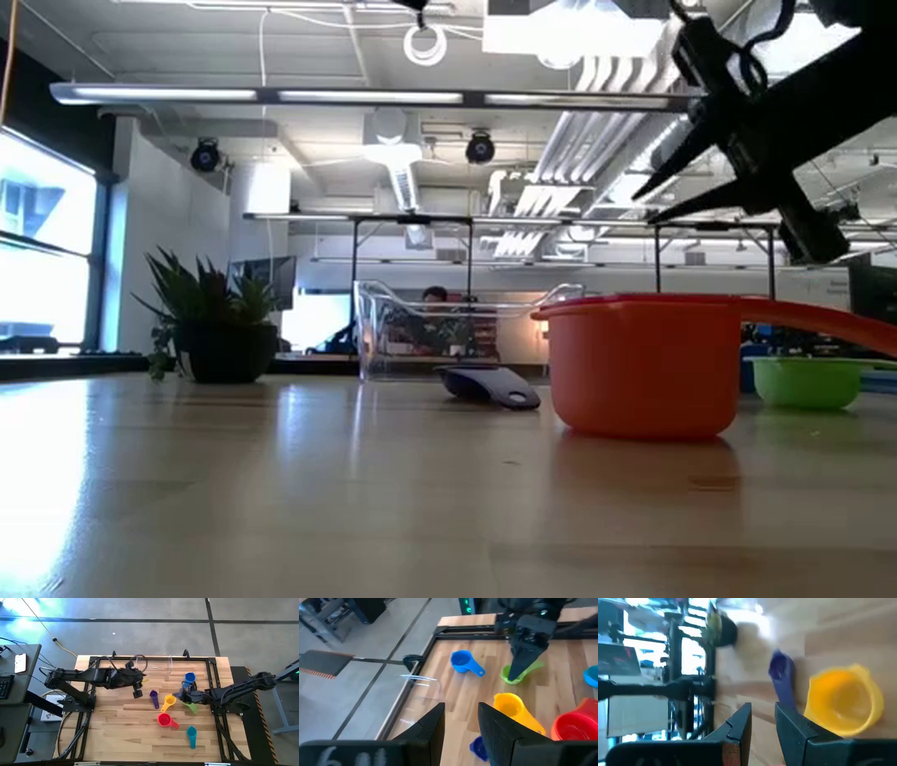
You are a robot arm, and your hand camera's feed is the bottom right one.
**Question:** How far ahead, along the approach direction, is the yellow cup located at (843, 703) from the gripper fingers, in inches? Number only.
**Answer:** 3.0

**Question:** Which way, and how far, should the hand shift sideways to be centered on the yellow cup located at (843, 703), in inches?
**Answer:** 4.3 right

